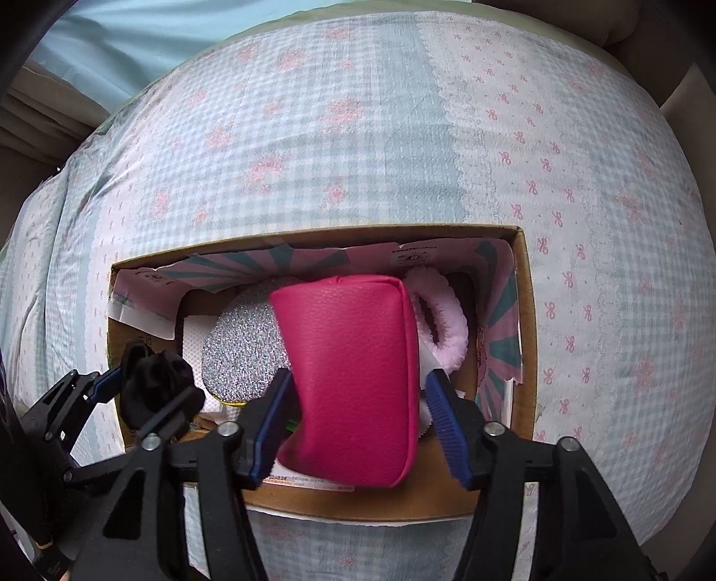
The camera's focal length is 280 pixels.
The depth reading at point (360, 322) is 12 cm.
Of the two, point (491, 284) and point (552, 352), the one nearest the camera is point (491, 284).
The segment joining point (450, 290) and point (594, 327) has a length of 17 cm.
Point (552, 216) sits 21 cm from the camera.
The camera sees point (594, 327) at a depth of 20 cm.
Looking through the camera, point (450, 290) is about 18 cm away.
